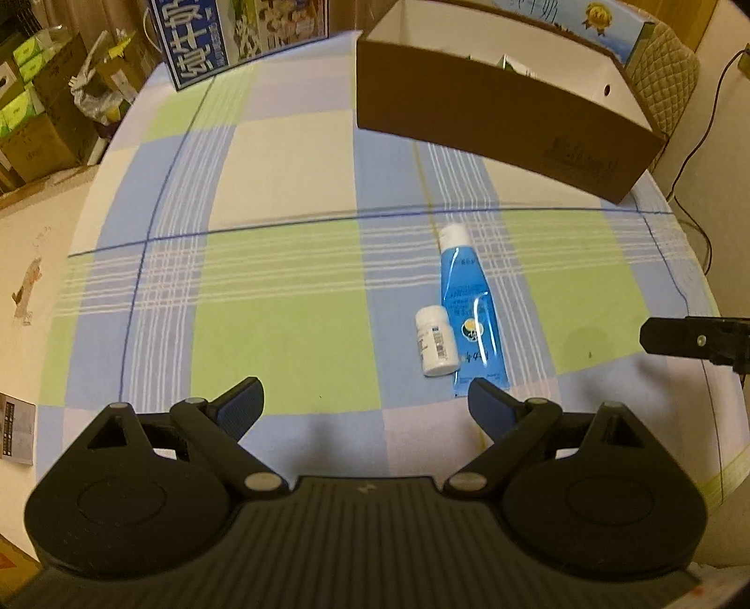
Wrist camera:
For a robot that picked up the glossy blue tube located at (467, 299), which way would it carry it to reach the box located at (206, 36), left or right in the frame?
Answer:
left
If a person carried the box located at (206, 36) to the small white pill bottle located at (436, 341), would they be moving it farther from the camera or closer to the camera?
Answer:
closer
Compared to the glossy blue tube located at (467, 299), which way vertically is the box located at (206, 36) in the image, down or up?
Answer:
up
